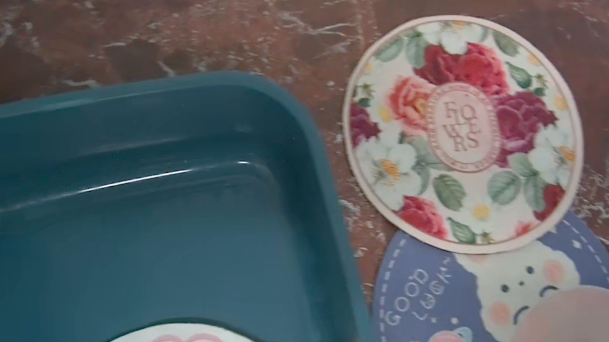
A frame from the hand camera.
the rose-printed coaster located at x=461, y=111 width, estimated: 18 centimeters.
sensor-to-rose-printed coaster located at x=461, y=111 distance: 32 centimeters.
